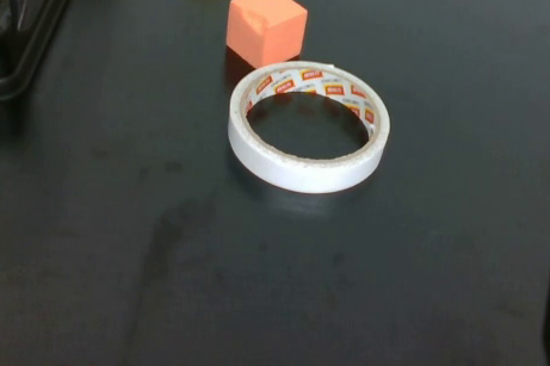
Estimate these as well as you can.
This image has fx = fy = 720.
5 cm wide hole, the tape roll at <285, 171> pass or not -> No.
How far back from the lens is the tape roll at <285, 171>? -> Approximately 38.0 cm.
